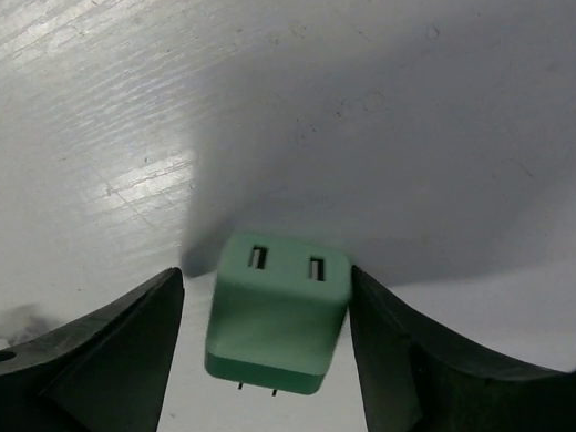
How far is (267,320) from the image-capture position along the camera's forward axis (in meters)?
0.126

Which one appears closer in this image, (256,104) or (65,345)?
(65,345)

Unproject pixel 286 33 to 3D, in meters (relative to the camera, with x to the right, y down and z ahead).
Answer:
(0.000, -0.045, 0.109)

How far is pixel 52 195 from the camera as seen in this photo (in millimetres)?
139

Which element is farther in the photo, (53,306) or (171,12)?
(53,306)

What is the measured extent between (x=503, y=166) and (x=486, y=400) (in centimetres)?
9.0

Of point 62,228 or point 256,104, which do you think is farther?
point 62,228

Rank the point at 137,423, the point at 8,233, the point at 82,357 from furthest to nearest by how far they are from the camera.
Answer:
1. the point at 8,233
2. the point at 137,423
3. the point at 82,357

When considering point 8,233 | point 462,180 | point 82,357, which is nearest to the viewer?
point 82,357

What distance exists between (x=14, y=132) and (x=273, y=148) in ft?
0.255

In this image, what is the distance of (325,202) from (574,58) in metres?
0.073

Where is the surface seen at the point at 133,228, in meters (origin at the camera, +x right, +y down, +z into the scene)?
(-0.051, 0.004, 0.144)

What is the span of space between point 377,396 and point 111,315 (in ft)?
0.222

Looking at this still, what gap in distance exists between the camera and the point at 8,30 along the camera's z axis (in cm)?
11.3

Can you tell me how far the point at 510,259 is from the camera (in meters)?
0.140

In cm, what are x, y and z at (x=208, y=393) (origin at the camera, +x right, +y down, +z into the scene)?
(-3.5, 7.8, 18.8)

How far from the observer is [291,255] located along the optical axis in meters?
0.135

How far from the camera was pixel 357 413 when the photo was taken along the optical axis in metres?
0.188

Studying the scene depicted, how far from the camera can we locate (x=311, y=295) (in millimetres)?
124

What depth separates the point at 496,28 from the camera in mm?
105

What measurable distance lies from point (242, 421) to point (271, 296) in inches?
4.11

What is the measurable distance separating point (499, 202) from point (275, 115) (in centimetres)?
7.1

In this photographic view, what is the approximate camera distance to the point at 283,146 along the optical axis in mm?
125
